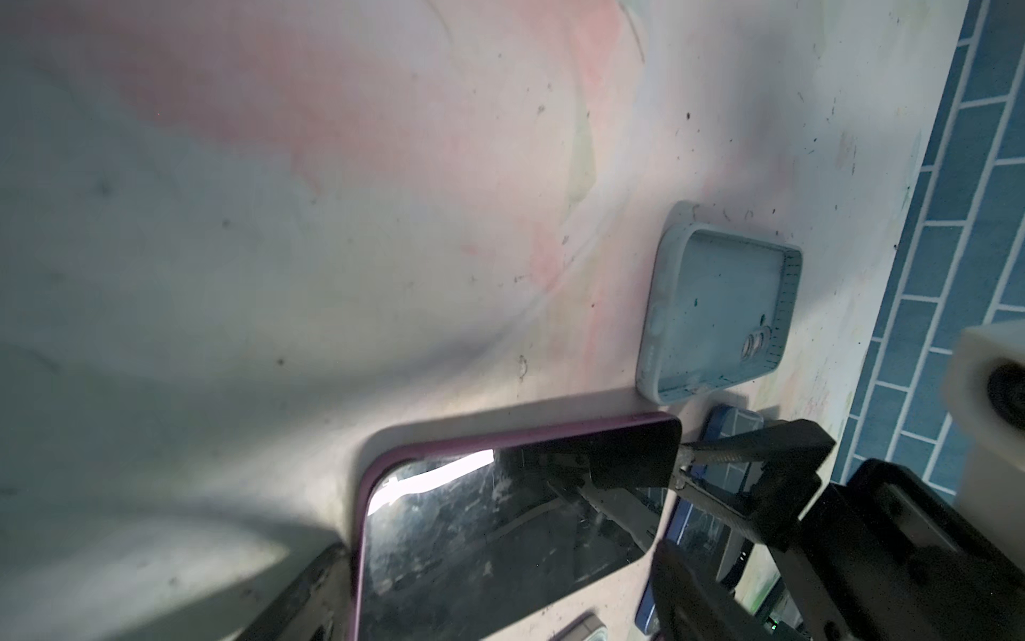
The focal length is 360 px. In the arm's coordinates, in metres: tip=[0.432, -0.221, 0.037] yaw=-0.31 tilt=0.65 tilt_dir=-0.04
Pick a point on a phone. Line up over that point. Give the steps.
Phone: pixel (487, 533)
Where the gripper would land: (454, 510)
Offset right in the picture ≈ 0.012 m
Offset up in the picture ≈ -0.014 m
Picture right, in the arm's axes = (cos(yaw), sin(yaw)) = (cos(-0.31), sin(-0.31)) = (0.952, -0.305)
Picture up, in the arm's axes = (-sin(yaw), cos(yaw)) = (0.305, 0.952)
Move = offset right × picture right + offset up × picture up = 0.012 × (0.952, -0.305) + (-0.014) × (0.305, 0.952) = (0.007, -0.017) m
Target = tip + move = (0.432, -0.221) + (0.007, -0.017) = (0.439, -0.238) m
Distance to move = √(0.007² + (-0.017)²) = 0.018 m
Lined up to begin with (within 0.02 m)? 0.018 < 0.02, so yes
